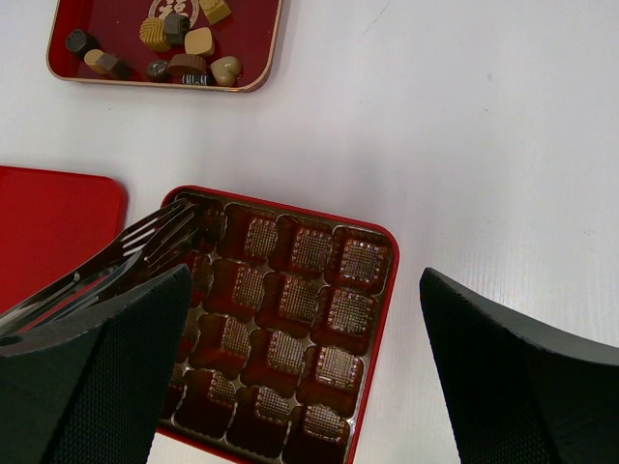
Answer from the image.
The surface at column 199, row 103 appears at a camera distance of 35.9 cm.
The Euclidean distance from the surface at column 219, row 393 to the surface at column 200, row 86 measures 26.6 cm.
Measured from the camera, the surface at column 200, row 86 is 34.4 cm away.
